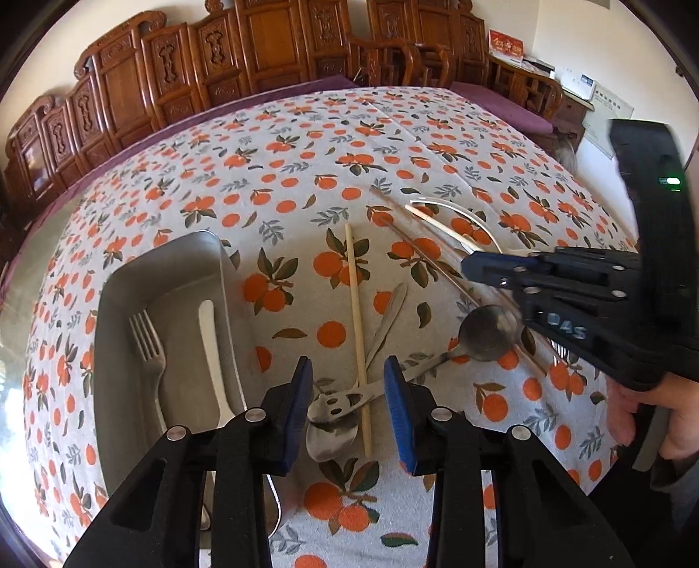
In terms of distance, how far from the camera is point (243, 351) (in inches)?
5.87

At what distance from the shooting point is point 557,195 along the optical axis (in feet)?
0.97

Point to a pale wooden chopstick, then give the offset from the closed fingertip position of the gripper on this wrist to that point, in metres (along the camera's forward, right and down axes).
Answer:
[357, 332], offset (0.061, 0.006, -0.009)

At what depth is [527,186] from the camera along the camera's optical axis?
29.8cm

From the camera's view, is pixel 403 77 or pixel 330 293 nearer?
pixel 330 293

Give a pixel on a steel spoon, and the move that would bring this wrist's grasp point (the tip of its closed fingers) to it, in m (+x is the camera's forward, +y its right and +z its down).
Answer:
[437, 358], offset (0.051, 0.063, 0.009)

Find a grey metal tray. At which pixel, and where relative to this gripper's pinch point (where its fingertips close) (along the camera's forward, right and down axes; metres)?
[131,280], offset (0.044, -0.186, -0.049)

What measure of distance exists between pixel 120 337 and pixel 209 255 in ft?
0.35

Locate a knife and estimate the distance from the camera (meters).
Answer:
(212,345), 0.180 meters

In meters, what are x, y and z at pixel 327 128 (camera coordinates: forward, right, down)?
(0.369, -0.035, -0.270)

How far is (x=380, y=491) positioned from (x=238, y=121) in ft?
1.98

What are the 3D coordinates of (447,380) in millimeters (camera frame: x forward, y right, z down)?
(173, 68, 58)

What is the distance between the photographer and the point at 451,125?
1.286 ft

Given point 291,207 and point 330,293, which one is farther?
point 291,207

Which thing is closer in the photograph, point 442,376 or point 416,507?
point 416,507

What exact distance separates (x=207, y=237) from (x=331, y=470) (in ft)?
0.61

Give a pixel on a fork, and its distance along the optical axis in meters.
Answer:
(149, 345), 0.179 meters

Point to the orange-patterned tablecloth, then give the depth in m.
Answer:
(306, 144), 0.340 m

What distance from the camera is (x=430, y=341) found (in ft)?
0.62

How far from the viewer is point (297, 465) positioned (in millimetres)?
145

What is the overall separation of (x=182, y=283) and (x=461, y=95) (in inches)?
44.31

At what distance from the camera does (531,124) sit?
725 millimetres

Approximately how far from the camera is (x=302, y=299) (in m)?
0.21
